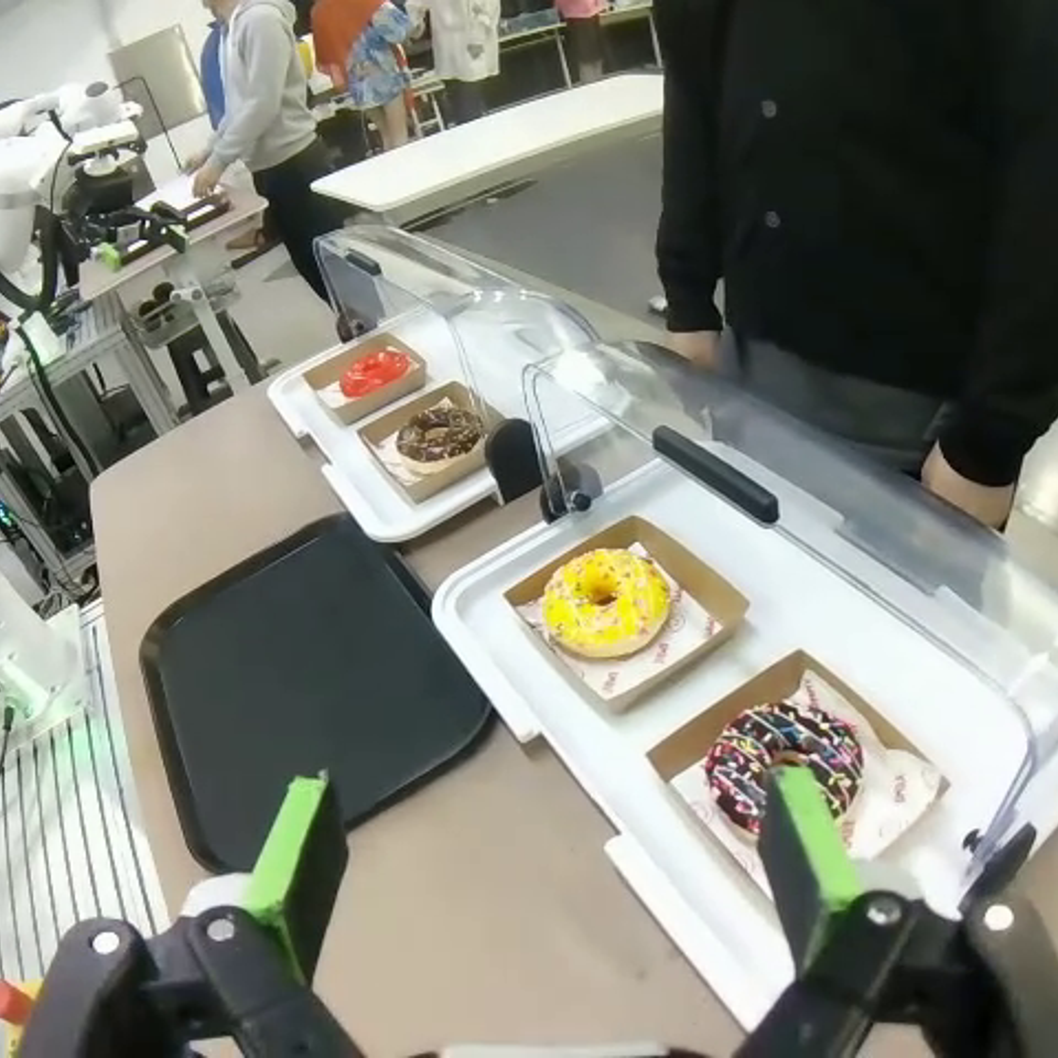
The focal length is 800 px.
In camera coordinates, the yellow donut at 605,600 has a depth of 60 centimeters.
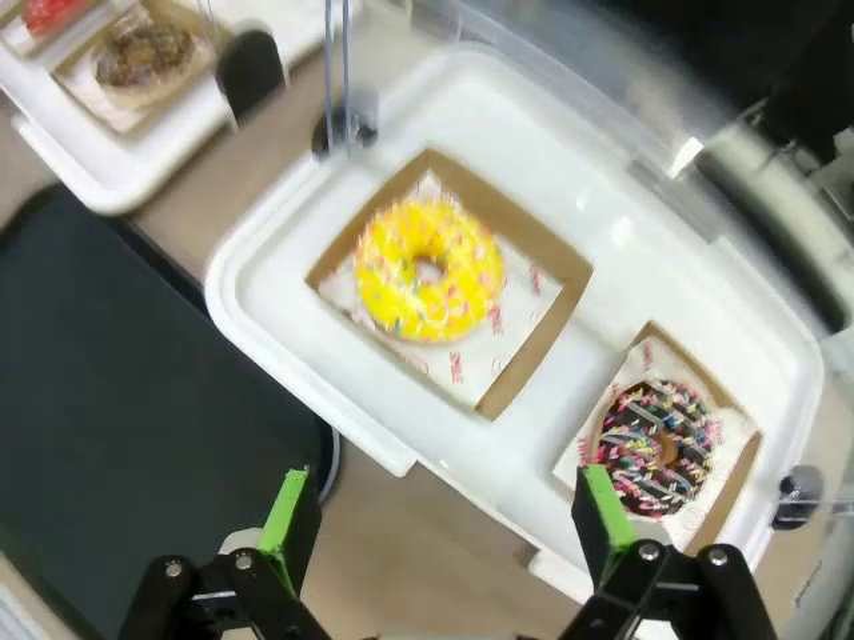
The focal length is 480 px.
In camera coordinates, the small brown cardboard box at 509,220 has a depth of 32 centimeters.
